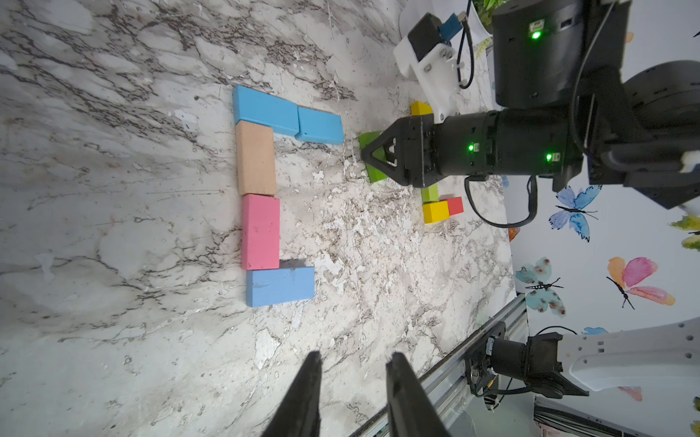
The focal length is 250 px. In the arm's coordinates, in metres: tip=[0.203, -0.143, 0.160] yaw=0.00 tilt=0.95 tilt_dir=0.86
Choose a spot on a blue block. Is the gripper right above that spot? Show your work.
Blue block: at (261, 108)
Going straight down, the gripper lands at: (232, 315)
Offset right in the picture ≈ 0.004 m
Offset up in the picture ≈ 0.172 m
Picture right, in the arm's axes = (cos(yaw), sin(yaw)) = (cos(0.00), sin(0.00)) = (1.000, 0.000)
Picture up, in the arm's axes = (-sin(yaw), cos(yaw)) = (0.000, 1.000)
Move = offset right * picture right + offset up * picture up = 0.004 * (1.000, 0.000) + 0.172 * (0.000, 1.000) = (0.004, 0.172) m
New position = tip + move = (0.203, -0.143) + (0.004, 0.172) = (0.207, 0.029) m
Length of the move = sqrt(0.004^2 + 0.172^2) = 0.172 m
Lined up (within 0.02 m)? 0.172 >= 0.02, so no
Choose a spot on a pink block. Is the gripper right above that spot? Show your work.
Pink block: at (261, 207)
Going straight down, the gripper lands at: (232, 315)
Offset right in the picture ≈ 0.010 m
Offset up in the picture ≈ 0.085 m
Picture right, in the arm's axes = (cos(yaw), sin(yaw)) = (cos(0.00), sin(0.00)) = (1.000, 0.000)
Picture up, in the arm's axes = (-sin(yaw), cos(yaw)) = (0.000, 1.000)
Move = offset right * picture right + offset up * picture up = 0.010 * (1.000, 0.000) + 0.085 * (0.000, 1.000) = (0.010, 0.085) m
New position = tip + move = (0.203, -0.143) + (0.010, 0.085) = (0.213, -0.058) m
Length of the move = sqrt(0.010^2 + 0.085^2) = 0.086 m
Lined up (within 0.02 m)? 0.086 >= 0.02, so no
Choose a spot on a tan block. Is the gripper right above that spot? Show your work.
Tan block: at (256, 175)
Going straight down, the gripper lands at: (232, 315)
Offset right in the picture ≈ 0.005 m
Offset up in the picture ≈ 0.111 m
Picture right, in the arm's axes = (cos(yaw), sin(yaw)) = (cos(0.00), sin(0.00)) = (1.000, 0.000)
Picture up, in the arm's axes = (-sin(yaw), cos(yaw)) = (0.000, 1.000)
Move = offset right * picture right + offset up * picture up = 0.005 * (1.000, 0.000) + 0.111 * (0.000, 1.000) = (0.005, 0.111) m
New position = tip + move = (0.203, -0.143) + (0.005, 0.111) = (0.208, -0.032) m
Length of the move = sqrt(0.005^2 + 0.111^2) = 0.111 m
Lined up (within 0.02 m)? 0.111 >= 0.02, so no
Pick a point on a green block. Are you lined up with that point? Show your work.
Green block: at (380, 155)
Going straight down, the gripper lands at: (232, 315)
Offset right in the picture ≈ 0.147 m
Offset up in the picture ≈ 0.166 m
Picture right, in the arm's axes = (cos(yaw), sin(yaw)) = (cos(0.00), sin(0.00)) = (1.000, 0.000)
Picture up, in the arm's axes = (-sin(yaw), cos(yaw)) = (0.000, 1.000)
Move = offset right * picture right + offset up * picture up = 0.147 * (1.000, 0.000) + 0.166 * (0.000, 1.000) = (0.147, 0.166) m
New position = tip + move = (0.203, -0.143) + (0.147, 0.166) = (0.350, 0.023) m
Length of the move = sqrt(0.147^2 + 0.166^2) = 0.222 m
Lined up (within 0.02 m)? 0.222 >= 0.02, so no
